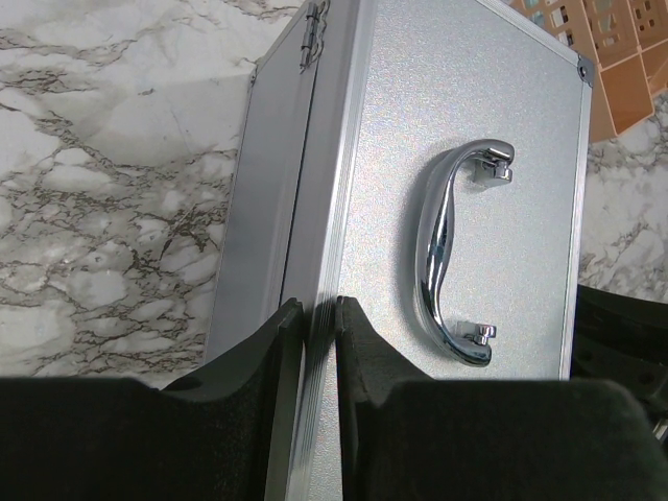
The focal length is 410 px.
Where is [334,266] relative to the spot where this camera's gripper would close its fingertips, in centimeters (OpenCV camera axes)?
(0.6, -1.5, 0.0)

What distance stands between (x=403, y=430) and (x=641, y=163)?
70.2 centimetres

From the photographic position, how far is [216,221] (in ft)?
0.934

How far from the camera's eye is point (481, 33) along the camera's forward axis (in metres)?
0.188

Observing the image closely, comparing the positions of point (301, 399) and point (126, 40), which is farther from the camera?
point (126, 40)

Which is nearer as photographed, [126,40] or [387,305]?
[387,305]

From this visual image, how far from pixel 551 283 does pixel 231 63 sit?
25.4cm

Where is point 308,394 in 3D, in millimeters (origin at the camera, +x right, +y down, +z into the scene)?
(-10, 48, 143)

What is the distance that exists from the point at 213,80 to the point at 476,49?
18.2 centimetres

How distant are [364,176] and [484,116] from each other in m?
0.074

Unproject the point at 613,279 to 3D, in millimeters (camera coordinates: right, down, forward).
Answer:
(359, 30, 528)

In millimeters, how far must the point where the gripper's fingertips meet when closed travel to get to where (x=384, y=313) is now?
28

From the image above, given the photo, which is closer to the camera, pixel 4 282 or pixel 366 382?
pixel 366 382

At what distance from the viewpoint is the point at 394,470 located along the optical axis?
0.038m

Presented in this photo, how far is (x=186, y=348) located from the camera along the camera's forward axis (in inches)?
10.78

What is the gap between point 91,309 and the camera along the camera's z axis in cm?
24.7

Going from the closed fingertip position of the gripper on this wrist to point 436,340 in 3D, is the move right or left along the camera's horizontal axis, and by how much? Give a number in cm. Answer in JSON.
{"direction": "right", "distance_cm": 4.8}

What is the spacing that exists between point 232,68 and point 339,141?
0.185 metres

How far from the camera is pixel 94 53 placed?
250 mm

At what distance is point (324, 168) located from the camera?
155 millimetres

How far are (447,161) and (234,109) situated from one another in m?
0.183

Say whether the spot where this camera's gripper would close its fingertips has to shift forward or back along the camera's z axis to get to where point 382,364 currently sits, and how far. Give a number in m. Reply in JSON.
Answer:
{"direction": "back", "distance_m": 0.065}

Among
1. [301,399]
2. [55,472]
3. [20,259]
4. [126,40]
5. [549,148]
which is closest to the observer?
[55,472]

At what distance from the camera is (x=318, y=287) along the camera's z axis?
5.72 inches

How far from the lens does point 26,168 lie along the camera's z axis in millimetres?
233

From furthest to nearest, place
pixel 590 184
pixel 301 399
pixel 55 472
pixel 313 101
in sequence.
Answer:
pixel 590 184 > pixel 313 101 > pixel 301 399 > pixel 55 472

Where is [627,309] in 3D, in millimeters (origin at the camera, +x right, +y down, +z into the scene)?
(180, 33, 251)
